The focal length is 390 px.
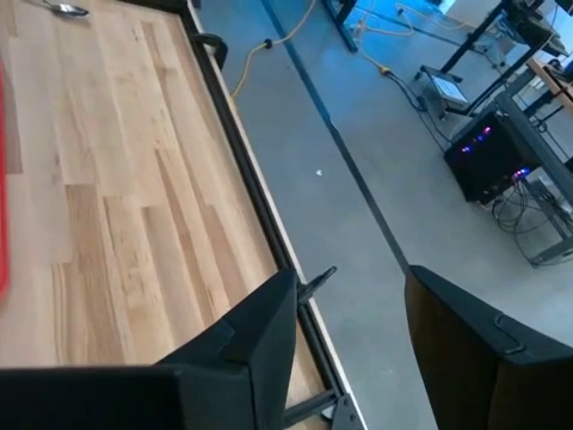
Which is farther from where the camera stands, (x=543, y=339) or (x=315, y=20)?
(x=315, y=20)

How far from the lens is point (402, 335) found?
6.093ft

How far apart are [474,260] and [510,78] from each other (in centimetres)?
203.7

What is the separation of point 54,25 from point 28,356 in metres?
0.567

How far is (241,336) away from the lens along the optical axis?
0.067m

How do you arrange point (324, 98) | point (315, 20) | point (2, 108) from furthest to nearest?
point (315, 20)
point (324, 98)
point (2, 108)

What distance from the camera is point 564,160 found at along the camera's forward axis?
9.026 ft

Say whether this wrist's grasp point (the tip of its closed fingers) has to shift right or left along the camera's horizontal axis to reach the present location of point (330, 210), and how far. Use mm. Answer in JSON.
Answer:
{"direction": "right", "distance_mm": 226}

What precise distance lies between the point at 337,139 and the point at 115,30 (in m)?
1.914

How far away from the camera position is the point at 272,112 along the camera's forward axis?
2.406m

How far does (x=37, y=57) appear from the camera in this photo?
639mm

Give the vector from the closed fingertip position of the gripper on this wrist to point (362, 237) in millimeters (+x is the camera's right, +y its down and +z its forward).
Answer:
(405, 104, 2013)

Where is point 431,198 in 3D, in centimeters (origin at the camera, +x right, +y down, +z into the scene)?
(102.2, -11.3, 265.6)

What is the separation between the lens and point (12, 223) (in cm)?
48.2

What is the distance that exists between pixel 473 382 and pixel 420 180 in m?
2.830

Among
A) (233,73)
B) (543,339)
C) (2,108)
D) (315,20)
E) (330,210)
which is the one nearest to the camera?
(543,339)

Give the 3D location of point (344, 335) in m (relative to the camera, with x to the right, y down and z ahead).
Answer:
(0.261, 0.535, 1.710)

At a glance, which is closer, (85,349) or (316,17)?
(85,349)

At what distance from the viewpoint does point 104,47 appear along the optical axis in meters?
0.720

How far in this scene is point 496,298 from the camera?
2353 mm

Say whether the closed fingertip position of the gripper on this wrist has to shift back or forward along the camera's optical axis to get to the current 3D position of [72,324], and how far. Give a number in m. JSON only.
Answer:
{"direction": "forward", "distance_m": 0.341}

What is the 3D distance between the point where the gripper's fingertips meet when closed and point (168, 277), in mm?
462

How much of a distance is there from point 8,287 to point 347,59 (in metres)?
3.271

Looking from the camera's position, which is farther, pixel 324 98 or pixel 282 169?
pixel 324 98

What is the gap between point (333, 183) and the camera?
2.279 meters

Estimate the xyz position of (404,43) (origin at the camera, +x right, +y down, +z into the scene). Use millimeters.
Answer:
(1250, -1814, 4011)

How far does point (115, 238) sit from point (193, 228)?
109mm
